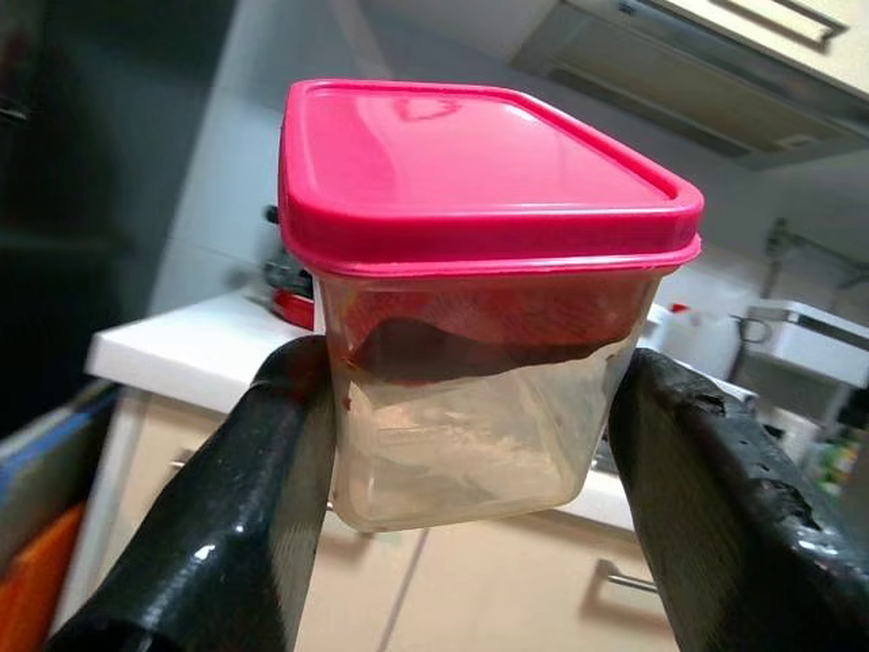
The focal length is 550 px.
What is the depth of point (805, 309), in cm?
94.6
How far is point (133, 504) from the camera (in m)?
0.48
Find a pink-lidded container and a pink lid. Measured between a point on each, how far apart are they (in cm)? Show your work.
Pink-lidded container: pixel (469, 313), depth ~ 7.5 cm
Pink lid: pixel (477, 171), depth ~ 8.2 cm
Difference in the image plane ~ 2.1 cm
Depth difference = 8.2 - 7.5 = 0.7 cm
Total distance = sqrt(difference in the image plane**2 + depth difference**2) = sqrt(2.1**2 + 0.7**2) = 2.2 cm
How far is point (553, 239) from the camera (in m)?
0.07
